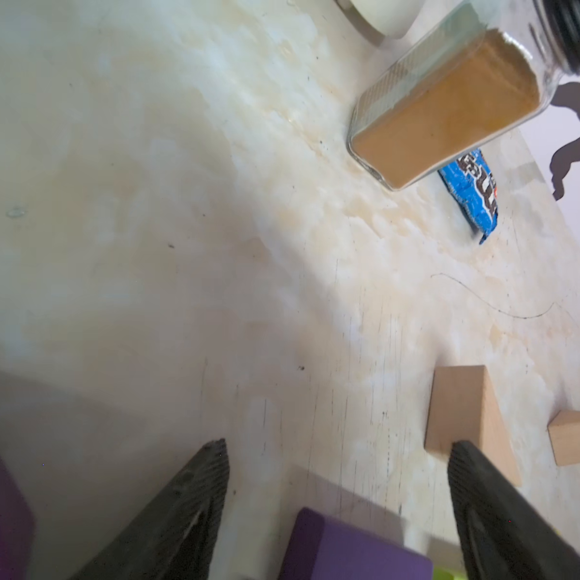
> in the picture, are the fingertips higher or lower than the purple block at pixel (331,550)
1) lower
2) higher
2
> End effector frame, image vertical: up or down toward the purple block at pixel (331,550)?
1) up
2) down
2
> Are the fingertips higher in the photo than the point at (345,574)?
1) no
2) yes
2
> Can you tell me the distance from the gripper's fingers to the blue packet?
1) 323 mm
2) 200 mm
2
